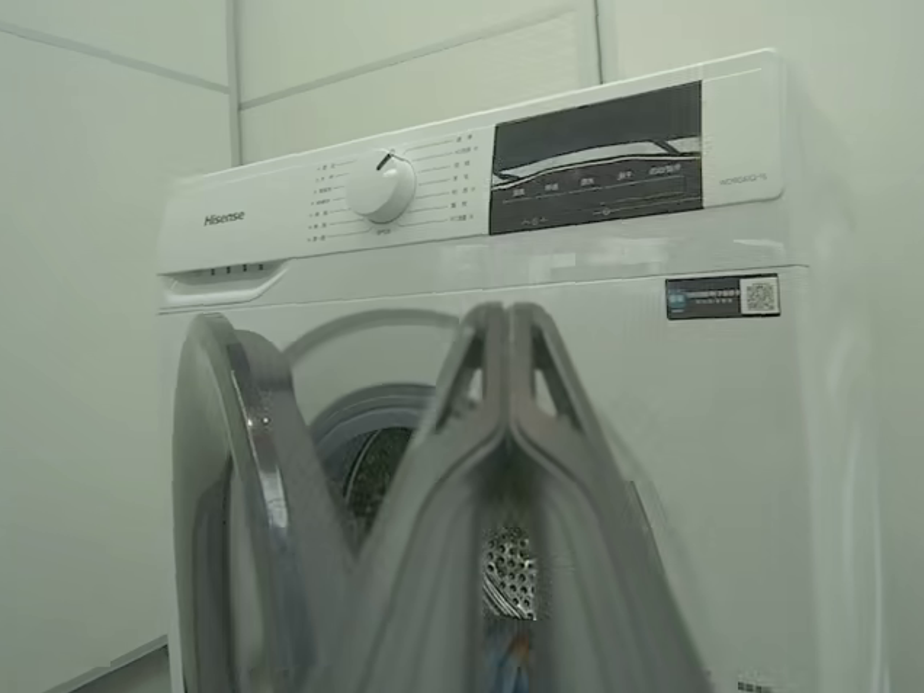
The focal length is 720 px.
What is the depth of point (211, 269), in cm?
65.0
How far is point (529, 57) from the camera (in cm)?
127.0
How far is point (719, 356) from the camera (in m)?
0.41
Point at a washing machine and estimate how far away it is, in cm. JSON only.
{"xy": [686, 406], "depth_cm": 41.9}
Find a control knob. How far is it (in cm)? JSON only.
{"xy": [382, 183], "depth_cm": 55.0}
